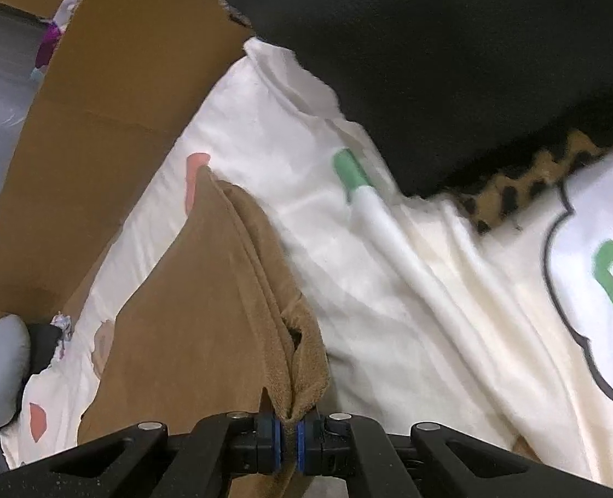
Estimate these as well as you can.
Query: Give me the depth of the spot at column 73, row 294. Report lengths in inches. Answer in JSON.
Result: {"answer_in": 29.2}
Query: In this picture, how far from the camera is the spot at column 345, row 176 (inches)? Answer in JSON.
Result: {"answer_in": 9.6}
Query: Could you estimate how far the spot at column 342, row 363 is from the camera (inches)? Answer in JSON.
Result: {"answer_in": 8.8}
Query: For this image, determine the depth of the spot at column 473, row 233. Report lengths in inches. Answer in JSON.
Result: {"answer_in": 7.3}
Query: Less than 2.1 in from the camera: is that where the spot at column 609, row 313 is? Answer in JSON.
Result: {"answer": false}
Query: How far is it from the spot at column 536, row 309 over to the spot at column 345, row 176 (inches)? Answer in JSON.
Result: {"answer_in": 5.3}
